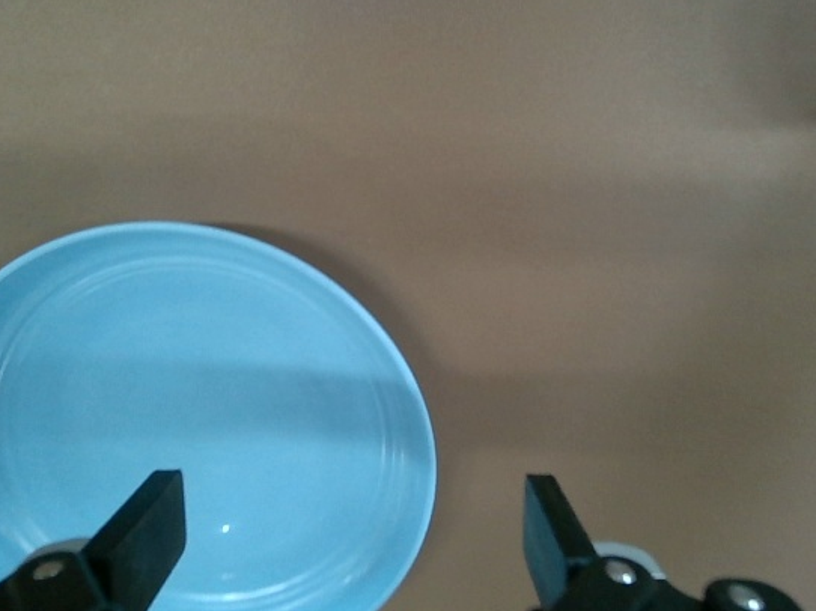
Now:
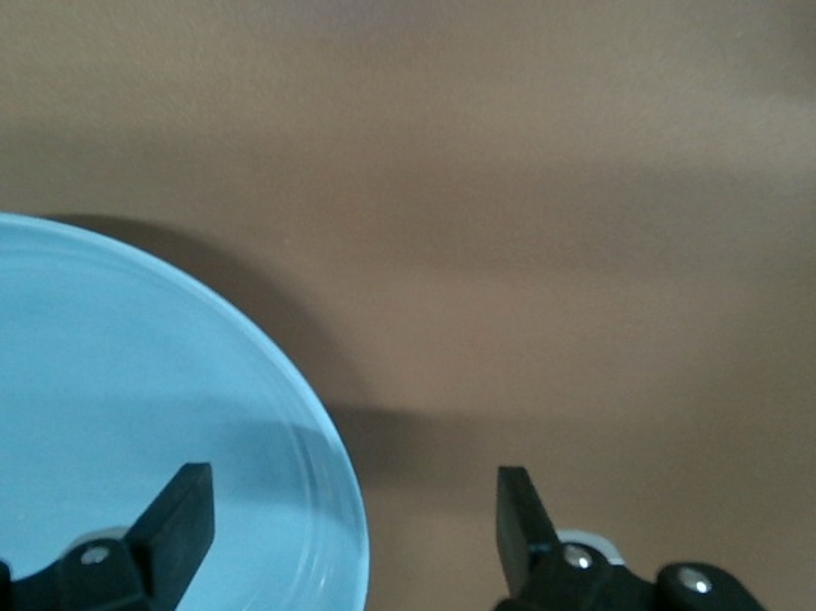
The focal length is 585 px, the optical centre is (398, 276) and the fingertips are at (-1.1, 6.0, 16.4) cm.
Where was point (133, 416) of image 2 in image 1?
[249, 376]
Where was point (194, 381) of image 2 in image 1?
[299, 347]
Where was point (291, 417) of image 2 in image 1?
[373, 372]
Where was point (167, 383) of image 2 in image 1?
[277, 349]
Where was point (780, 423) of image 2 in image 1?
[742, 374]
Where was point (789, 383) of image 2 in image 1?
[748, 343]
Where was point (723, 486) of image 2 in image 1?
[700, 423]
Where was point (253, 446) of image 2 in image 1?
[343, 398]
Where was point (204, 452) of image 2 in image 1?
[304, 404]
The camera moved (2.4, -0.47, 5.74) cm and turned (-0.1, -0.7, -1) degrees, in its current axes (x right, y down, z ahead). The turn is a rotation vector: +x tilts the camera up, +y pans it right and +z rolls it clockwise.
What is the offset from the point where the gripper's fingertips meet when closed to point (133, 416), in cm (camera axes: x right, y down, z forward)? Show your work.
In image 1: (249, 376)
Lens distortion: small
Corrected for the turn = (249, 376) rotated by (0.1, 0.7, 1) degrees = (255, 372)
Parallax in x = 255 − 133 = 122 px
Pixels from centre = 255 − 398 = -143 px
Depth = (focal length × move right − pixels from centre × move ahead) ÷ parallax = (585 × 2.4 − (-143) × 5.74) ÷ 122 = (1404 − (-820.82)) ÷ 122 = 2224.82 ÷ 122 = 18.2 cm
Right of the camera = (x − centre x) × depth ÷ focal length = (133 − 398) × 18.2 ÷ 585 = -8.2 cm
Down from the camera = (y − centre y) × depth ÷ focal length = (416 − 276) × 18.2 ÷ 585 = 4.4 cm
From the fingertips = (right, down, depth) − fingertips = (-8.2, 4.4, 18.2) − (-1.1, 6.0, 16.4) = (-7.1, -1.6, 1.8) cm
If I closed now, would that point be between the fingertips? no
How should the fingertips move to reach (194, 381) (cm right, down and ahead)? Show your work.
In image 1: (299, 347)
Lens distortion: small
Corrected for the turn = (299, 347) rotated by (0.1, 0.7, 1) degrees = (305, 344)
Parallax in x = 305 − 194 = 111 px
Pixels from centre = 305 − 398 = -93 px
Depth = (focal length × move right − pixels from centre × move ahead) ÷ parallax = (585 × 2.4 − (-93) × 5.74) ÷ 111 = (1404 − (-533.82)) ÷ 111 = 1937.82 ÷ 111 = 17.5 cm
Right of the camera = (x − centre x) × depth ÷ focal length = (194 − 398) × 17.5 ÷ 585 = -6.1 cm
Down from the camera = (y − centre y) × depth ÷ focal length = (381 − 276) × 17.5 ÷ 585 = 3.1 cm
From the fingertips = (right, down, depth) − fingertips = (-6.1, 3.1, 17.5) − (-1.1, 6.0, 16.4) = (-5.0, -2.9, 1.1) cm
If I closed now, would that point be between the fingertips? no
